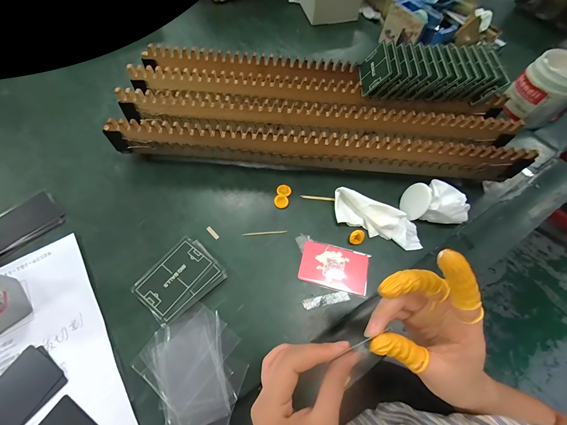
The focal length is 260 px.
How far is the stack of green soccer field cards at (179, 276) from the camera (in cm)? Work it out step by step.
Edges: (146, 307), (209, 253)
Actual size ~ 10.2 cm
Size in the image = sqrt((209 - 146)**2 + (307 - 253)**2) = 83 px
Distance from the camera = focal length * actual size / size in the image = 260 * 10.2 / 83 = 32.0 cm
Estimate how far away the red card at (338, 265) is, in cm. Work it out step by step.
Edges: (300, 260), (367, 277)
Actual size ~ 9.0 cm
Size in the image = sqrt((367 - 300)**2 + (277 - 260)**2) = 69 px
Distance from the camera = focal length * actual size / size in the image = 260 * 9.0 / 69 = 33.9 cm
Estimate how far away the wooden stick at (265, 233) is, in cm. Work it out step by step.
Edges: (242, 235), (287, 231)
Actual size ~ 6.3 cm
Size in the image = sqrt((287 - 242)**2 + (235 - 231)**2) = 45 px
Distance from the camera = focal length * actual size / size in the image = 260 * 6.3 / 45 = 36.4 cm
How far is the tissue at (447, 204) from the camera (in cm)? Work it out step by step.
Edges: (428, 206), (468, 218)
Actual size ~ 5.9 cm
Size in the image = sqrt((468 - 428)**2 + (218 - 206)**2) = 42 px
Distance from the camera = focal length * actual size / size in the image = 260 * 5.9 / 42 = 36.5 cm
